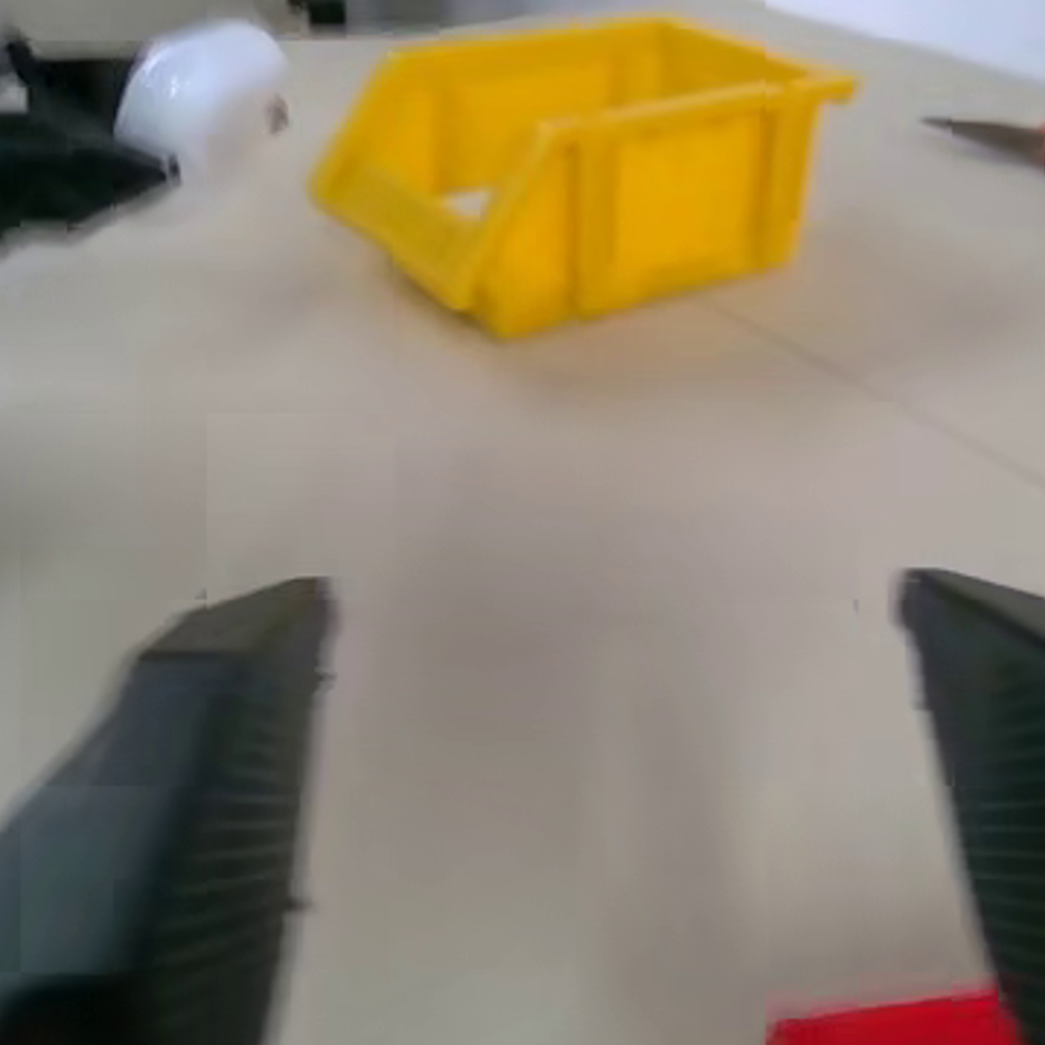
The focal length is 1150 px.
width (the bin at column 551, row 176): 8 inches
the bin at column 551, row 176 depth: 16 inches
